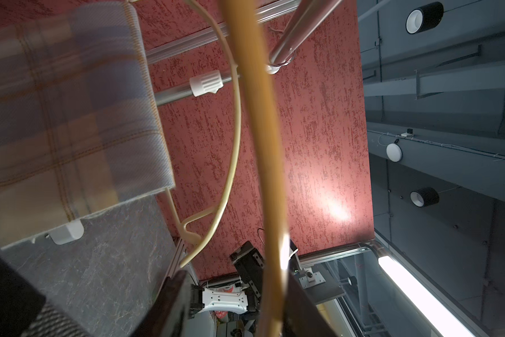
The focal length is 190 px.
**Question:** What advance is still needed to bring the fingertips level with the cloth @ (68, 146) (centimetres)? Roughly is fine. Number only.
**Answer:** 15

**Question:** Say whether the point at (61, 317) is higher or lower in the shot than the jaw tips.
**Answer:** lower

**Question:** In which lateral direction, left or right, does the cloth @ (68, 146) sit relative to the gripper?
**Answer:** left

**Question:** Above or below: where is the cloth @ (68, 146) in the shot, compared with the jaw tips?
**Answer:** above

